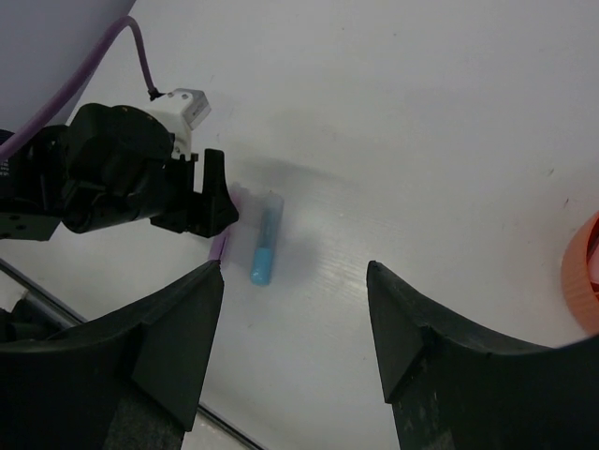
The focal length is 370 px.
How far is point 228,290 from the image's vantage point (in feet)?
1.573

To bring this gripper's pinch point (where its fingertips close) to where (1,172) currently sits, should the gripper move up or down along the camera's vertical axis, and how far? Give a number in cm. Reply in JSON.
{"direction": "up", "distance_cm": 5.4}

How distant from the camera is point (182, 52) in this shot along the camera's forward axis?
0.654 metres

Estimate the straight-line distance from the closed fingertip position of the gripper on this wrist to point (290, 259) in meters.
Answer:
0.314

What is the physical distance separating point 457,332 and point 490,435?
0.025 m

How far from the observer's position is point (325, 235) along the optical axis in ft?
1.493

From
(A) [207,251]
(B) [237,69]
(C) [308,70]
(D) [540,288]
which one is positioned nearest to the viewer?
(D) [540,288]

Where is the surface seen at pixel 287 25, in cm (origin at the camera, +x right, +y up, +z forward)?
(-3.2, 31.5, 58.5)

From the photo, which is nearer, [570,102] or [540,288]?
[540,288]

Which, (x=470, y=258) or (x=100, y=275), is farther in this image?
(x=100, y=275)

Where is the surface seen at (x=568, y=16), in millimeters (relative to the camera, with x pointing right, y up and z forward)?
(311, 245, 433)

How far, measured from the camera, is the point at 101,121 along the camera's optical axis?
264 millimetres

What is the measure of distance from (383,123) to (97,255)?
478 millimetres

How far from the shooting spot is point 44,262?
24.30 inches

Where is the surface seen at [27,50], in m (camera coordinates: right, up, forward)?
(-0.520, 0.319, 0.674)

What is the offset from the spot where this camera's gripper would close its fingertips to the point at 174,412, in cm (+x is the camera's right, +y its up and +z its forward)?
(-3.0, -3.2, -5.1)

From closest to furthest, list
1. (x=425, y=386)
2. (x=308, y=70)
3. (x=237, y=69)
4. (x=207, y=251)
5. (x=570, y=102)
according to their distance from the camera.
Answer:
(x=425, y=386) → (x=570, y=102) → (x=207, y=251) → (x=308, y=70) → (x=237, y=69)

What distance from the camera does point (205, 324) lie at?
12.6cm

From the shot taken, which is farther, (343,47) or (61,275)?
(61,275)

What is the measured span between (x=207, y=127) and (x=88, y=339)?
0.548 meters

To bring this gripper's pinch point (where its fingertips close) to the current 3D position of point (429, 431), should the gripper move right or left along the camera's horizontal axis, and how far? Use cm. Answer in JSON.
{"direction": "right", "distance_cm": 3.2}

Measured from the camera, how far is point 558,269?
14.20 inches

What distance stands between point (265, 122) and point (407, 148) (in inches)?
8.38

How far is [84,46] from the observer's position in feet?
2.478

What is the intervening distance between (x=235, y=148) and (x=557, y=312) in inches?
17.51

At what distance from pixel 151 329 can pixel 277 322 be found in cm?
37.3

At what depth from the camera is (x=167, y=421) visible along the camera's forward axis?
0.304ft
